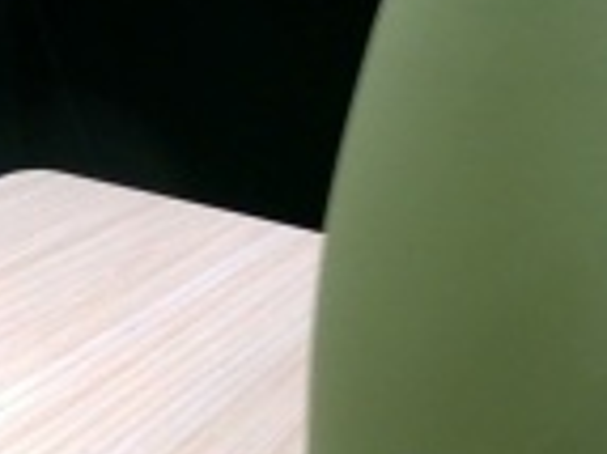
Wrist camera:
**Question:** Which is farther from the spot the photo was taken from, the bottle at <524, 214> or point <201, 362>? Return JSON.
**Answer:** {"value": "point <201, 362>"}

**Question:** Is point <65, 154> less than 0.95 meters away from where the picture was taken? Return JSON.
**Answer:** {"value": false}

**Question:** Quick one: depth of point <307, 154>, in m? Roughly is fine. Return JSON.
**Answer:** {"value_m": 1.4}

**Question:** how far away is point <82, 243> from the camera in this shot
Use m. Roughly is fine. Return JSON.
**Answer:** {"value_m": 0.6}

